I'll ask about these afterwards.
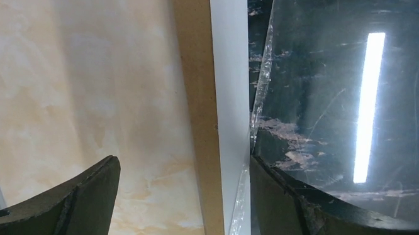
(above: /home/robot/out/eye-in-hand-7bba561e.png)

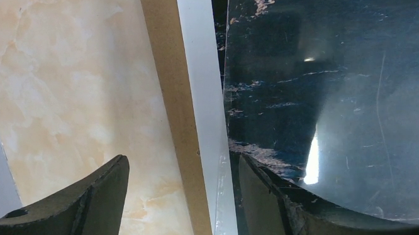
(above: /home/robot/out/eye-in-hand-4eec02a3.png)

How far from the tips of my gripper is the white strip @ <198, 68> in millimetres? I'd put it at 50 millimetres.
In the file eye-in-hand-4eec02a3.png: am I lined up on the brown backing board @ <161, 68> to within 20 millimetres No.
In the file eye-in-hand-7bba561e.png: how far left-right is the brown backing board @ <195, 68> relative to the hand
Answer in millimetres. Estimate: 6 millimetres right.
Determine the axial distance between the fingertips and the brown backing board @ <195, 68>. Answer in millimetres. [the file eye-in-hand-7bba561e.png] 31 millimetres from the fingertips.
